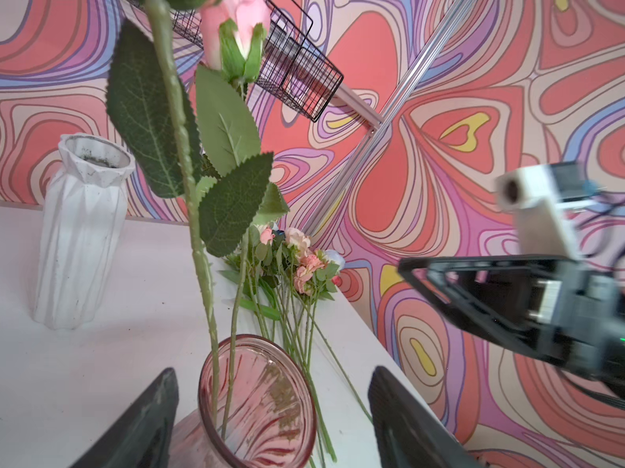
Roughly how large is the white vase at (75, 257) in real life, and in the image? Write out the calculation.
Physical size: about 24.3 cm
Endpoints: (62, 328), (98, 137)
Size in pixels = sqrt((98 - 62)^2 + (328 - 137)^2) = 194 px
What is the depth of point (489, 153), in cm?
64.4
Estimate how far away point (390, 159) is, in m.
0.82
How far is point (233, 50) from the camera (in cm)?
16.7
